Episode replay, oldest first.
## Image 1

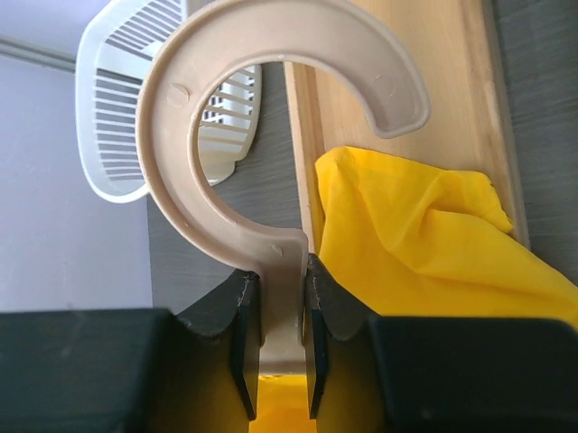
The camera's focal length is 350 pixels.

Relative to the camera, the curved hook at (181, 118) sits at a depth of 9.5 centimetres.
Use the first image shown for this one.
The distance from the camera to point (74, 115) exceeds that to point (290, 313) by 65.9 centimetres.
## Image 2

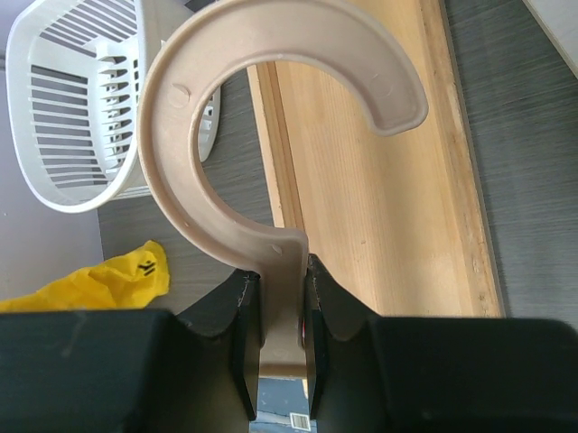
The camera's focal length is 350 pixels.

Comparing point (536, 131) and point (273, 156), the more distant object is point (273, 156).
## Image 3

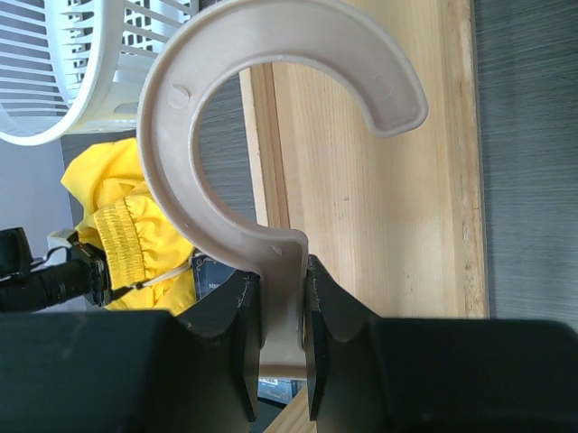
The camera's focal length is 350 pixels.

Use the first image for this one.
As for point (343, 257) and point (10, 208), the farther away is point (10, 208).
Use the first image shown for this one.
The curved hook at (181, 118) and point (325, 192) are 36.0 centimetres apart.
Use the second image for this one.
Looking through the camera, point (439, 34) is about 33.3 centimetres away.
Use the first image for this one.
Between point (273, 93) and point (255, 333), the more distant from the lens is point (273, 93).
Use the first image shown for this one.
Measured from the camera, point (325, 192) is 44.7 centimetres away.
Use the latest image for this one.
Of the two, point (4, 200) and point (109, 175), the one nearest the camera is point (109, 175).
